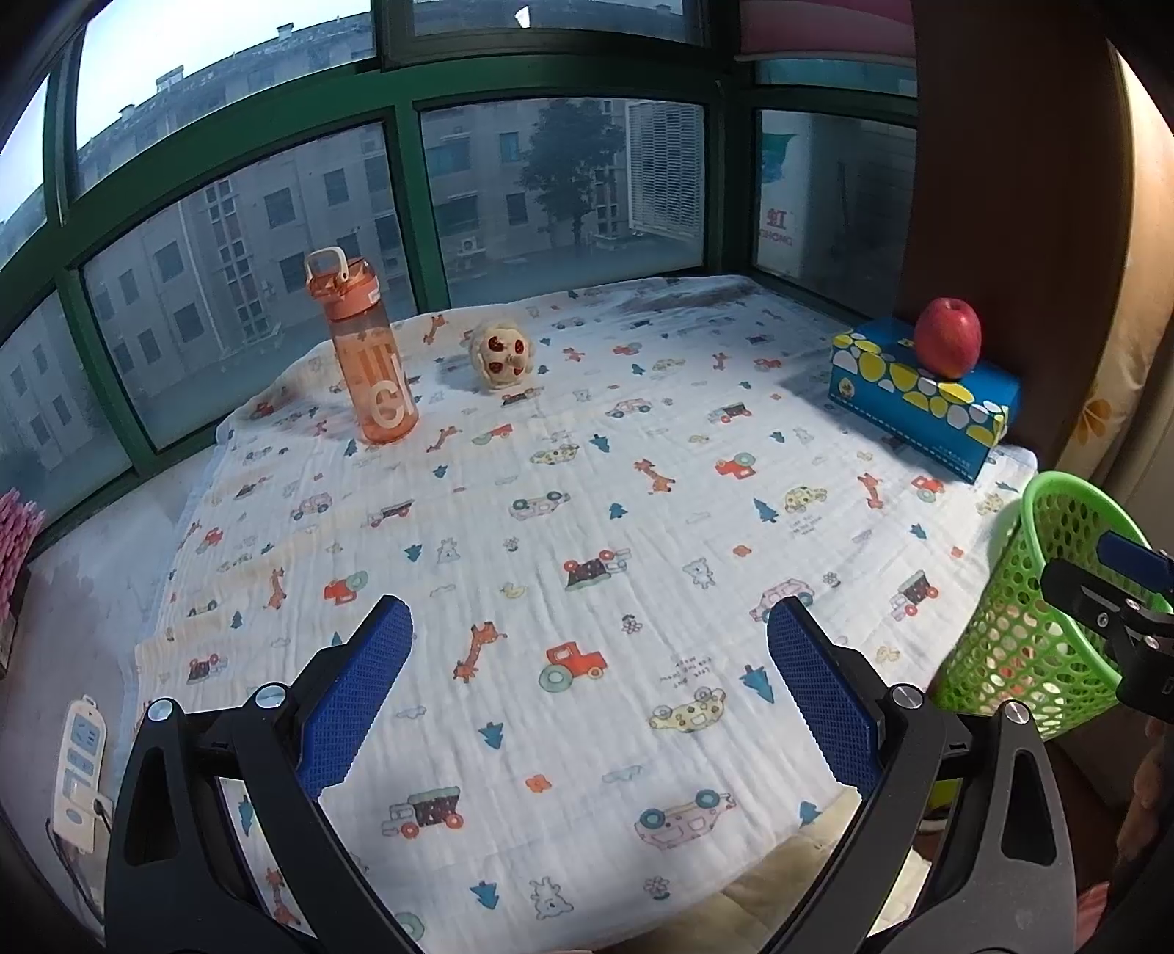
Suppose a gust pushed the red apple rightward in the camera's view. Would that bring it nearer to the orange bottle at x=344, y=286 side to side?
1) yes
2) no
2
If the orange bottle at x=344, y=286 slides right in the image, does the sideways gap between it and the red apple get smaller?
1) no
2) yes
2
